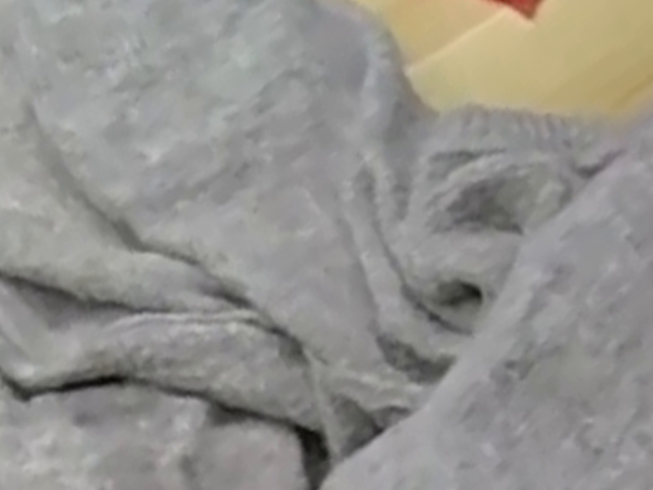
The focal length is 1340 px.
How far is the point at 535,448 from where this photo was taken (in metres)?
0.57

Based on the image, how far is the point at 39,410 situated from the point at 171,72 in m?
0.21

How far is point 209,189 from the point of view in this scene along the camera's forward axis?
0.73 meters

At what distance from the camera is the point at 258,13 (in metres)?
0.80

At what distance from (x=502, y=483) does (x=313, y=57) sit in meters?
0.31

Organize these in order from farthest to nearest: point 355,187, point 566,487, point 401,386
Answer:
point 355,187, point 401,386, point 566,487

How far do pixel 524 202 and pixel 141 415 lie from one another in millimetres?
224

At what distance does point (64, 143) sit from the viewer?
29.83 inches

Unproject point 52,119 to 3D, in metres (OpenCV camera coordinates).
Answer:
(-0.156, -0.071, 0.770)

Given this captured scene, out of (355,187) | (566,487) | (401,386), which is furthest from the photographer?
(355,187)

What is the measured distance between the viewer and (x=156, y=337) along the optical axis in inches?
26.99

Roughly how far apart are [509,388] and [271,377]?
146 mm

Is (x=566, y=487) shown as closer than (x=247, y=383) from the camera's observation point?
Yes

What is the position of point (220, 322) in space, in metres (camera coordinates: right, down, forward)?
(-0.054, 0.040, 0.684)

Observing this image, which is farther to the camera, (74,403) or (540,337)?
(74,403)

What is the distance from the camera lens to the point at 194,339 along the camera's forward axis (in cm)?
68.2

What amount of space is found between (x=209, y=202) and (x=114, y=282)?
0.07 meters

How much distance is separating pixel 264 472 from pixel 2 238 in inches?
8.03

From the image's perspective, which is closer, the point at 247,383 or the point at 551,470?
the point at 551,470

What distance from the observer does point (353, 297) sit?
682mm

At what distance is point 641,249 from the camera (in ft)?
1.93

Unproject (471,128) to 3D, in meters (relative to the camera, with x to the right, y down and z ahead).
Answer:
(0.074, -0.060, 0.695)

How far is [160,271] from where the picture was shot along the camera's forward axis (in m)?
0.71
